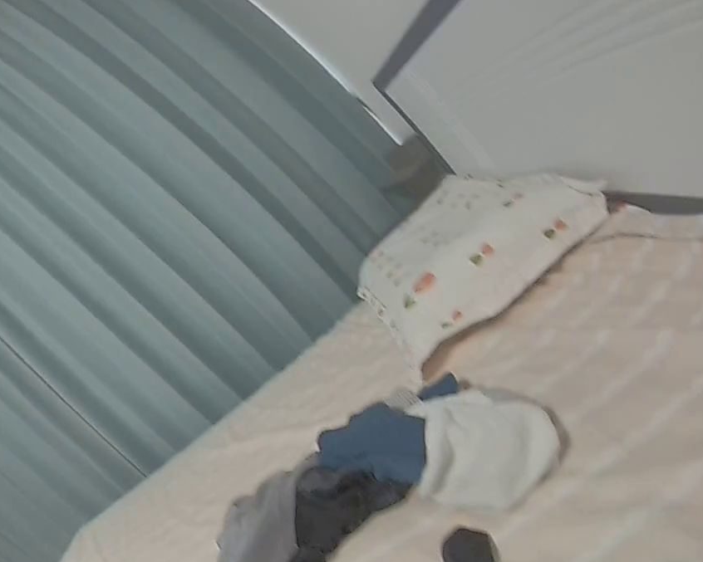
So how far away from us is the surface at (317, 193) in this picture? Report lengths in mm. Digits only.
1648
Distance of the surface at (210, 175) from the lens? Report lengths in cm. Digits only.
156.7
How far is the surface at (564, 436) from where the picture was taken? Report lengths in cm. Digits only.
45.7
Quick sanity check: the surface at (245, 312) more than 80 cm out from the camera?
yes
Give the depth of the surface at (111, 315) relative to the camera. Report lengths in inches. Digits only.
61.4
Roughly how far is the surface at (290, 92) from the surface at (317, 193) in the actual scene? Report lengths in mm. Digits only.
378
